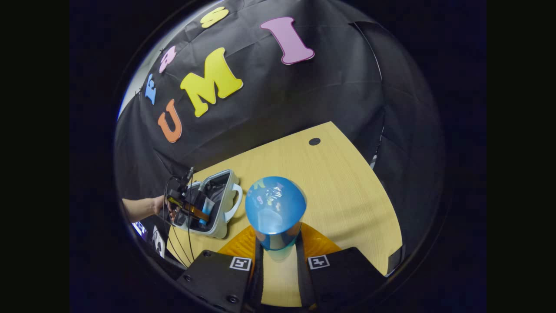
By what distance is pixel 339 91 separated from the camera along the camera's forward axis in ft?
1.916

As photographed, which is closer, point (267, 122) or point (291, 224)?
point (291, 224)

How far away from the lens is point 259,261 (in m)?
0.078

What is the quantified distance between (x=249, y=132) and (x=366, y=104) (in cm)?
70.3

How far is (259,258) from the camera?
0.080m

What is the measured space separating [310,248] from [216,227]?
409 mm

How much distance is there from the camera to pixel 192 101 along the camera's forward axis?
1.954ft

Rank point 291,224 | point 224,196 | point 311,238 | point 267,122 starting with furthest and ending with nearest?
point 267,122, point 224,196, point 311,238, point 291,224

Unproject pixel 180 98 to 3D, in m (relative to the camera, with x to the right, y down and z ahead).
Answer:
(-0.537, -0.452, 0.570)

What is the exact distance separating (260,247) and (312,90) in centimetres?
73.4

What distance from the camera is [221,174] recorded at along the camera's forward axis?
0.619 m

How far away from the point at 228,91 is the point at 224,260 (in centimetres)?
74.6

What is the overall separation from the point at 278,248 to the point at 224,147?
81.9 cm

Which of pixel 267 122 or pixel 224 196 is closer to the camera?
pixel 224 196

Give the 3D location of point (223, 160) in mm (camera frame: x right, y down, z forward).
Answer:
(-348, -72, 888)

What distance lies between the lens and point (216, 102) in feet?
2.029

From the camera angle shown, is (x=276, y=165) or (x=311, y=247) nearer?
(x=311, y=247)

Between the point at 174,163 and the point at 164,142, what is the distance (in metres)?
0.180

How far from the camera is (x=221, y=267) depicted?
61mm

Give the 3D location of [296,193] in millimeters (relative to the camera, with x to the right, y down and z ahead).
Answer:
(11, 15, 79)

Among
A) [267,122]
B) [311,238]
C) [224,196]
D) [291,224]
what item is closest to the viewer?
[291,224]

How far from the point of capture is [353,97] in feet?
1.967

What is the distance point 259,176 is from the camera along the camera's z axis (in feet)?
2.032
